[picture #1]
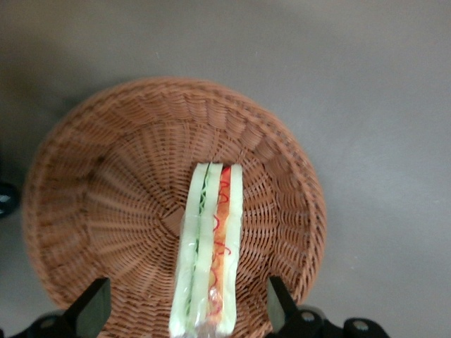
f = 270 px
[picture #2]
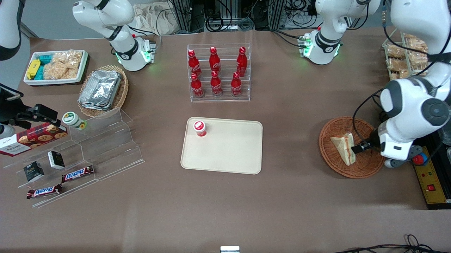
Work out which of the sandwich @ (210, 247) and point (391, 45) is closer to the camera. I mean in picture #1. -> the sandwich @ (210, 247)
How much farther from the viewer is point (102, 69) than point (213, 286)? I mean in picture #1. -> 0.079 metres
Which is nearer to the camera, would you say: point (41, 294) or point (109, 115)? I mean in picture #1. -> point (109, 115)
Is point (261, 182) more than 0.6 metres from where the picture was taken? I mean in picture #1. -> no
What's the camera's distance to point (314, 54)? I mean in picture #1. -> 0.290 metres
